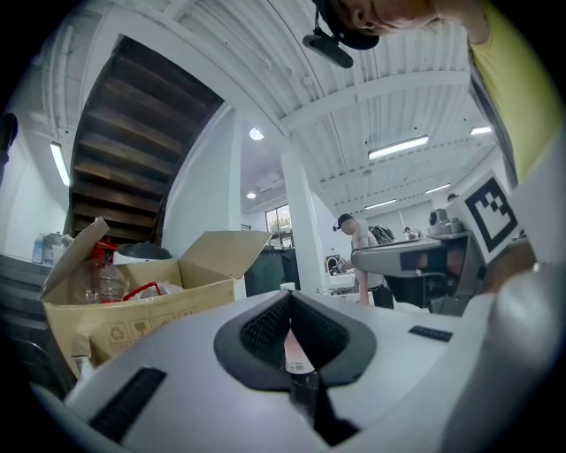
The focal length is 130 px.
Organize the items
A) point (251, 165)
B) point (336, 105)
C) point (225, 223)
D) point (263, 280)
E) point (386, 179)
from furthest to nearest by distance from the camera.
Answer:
point (251, 165), point (386, 179), point (336, 105), point (263, 280), point (225, 223)

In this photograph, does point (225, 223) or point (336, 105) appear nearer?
point (225, 223)

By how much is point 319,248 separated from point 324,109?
5.254 ft

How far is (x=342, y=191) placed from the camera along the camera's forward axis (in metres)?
3.581

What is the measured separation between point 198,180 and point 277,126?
3.483 ft

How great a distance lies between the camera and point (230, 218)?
2.476 ft

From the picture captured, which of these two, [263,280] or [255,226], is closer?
[263,280]

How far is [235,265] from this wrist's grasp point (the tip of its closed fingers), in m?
0.416

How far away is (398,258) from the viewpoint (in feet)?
0.348

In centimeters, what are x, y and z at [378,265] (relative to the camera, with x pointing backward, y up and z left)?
(-12.2, -4.3, -9.9)

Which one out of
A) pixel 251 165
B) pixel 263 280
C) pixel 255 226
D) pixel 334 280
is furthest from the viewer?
pixel 255 226

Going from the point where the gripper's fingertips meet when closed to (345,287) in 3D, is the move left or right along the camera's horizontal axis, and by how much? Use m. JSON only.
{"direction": "right", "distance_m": 0.730}

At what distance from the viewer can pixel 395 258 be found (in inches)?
4.27

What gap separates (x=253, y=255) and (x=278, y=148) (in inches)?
65.10

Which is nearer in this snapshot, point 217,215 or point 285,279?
point 217,215

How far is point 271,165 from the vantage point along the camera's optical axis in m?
4.508

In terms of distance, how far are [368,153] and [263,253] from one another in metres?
2.196

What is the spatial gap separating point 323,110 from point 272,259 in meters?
1.729

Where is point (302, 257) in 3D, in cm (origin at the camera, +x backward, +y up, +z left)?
(-137.7, -32.8, -18.2)

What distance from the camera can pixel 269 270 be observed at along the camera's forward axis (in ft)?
3.588

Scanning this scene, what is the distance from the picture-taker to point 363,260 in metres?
0.136

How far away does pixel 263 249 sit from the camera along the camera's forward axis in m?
1.065

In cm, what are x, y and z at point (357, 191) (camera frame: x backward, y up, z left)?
(-365.6, 103.2, -218.8)

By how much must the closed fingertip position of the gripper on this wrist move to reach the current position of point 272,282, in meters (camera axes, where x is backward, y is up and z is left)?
(-0.992, -0.439, 0.111)

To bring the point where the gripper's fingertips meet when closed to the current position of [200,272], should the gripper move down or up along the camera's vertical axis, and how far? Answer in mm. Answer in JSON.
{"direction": "down", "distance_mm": 163}

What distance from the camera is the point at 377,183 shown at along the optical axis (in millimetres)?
3298

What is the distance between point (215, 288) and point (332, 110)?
1915 mm
